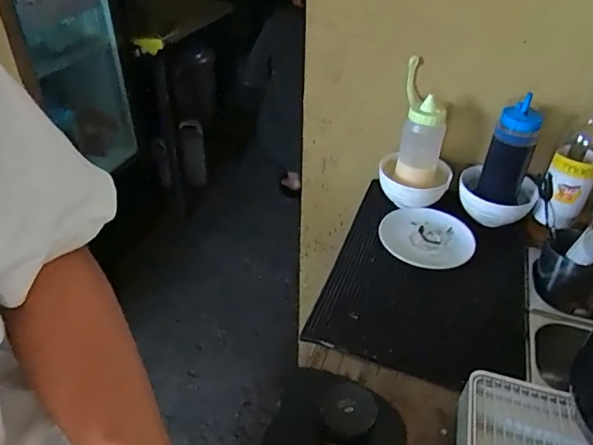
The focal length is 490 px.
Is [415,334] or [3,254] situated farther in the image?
[415,334]

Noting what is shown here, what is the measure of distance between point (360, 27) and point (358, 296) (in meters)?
0.48

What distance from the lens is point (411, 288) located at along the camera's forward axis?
79.3 centimetres

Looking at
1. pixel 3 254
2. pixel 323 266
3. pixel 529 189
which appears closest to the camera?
pixel 3 254

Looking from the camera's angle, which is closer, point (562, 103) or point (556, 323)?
point (556, 323)

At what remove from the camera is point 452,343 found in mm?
760

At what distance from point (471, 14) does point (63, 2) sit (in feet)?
3.80

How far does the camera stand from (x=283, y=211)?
2.40m

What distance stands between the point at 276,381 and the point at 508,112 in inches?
41.04

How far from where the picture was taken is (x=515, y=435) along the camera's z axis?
1.693ft

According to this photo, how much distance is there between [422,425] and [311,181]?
0.60 m

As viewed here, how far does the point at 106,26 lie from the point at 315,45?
3.048 feet

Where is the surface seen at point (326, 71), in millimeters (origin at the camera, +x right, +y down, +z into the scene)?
(56, -288, 924)

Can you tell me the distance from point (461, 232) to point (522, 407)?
35.2cm

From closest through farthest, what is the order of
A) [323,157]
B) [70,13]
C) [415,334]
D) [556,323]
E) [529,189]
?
[556,323]
[415,334]
[529,189]
[323,157]
[70,13]

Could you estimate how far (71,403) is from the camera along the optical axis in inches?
11.42

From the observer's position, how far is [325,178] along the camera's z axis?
3.445ft

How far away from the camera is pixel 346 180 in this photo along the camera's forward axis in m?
1.03

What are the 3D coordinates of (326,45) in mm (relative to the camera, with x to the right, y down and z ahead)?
(55, -329, 902)

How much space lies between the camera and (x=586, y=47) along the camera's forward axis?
0.78 metres

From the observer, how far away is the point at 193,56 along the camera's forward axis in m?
2.58

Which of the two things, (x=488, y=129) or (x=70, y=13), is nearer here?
(x=488, y=129)

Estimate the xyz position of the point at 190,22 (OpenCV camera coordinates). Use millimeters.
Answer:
(-406, -764, 1848)
